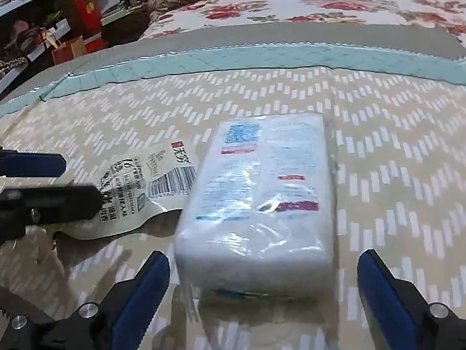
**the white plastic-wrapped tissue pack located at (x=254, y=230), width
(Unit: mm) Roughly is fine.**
About 60 mm.

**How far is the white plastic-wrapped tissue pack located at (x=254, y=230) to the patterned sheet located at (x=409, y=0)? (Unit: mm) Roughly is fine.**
About 1238 mm.

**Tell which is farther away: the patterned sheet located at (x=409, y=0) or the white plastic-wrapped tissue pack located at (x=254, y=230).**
The patterned sheet.

